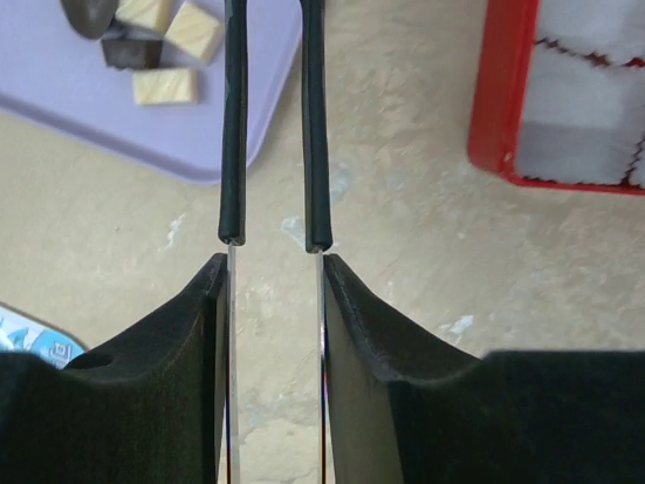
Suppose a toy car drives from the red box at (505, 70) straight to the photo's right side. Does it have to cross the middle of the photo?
No
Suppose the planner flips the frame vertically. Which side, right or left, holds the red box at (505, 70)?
Right
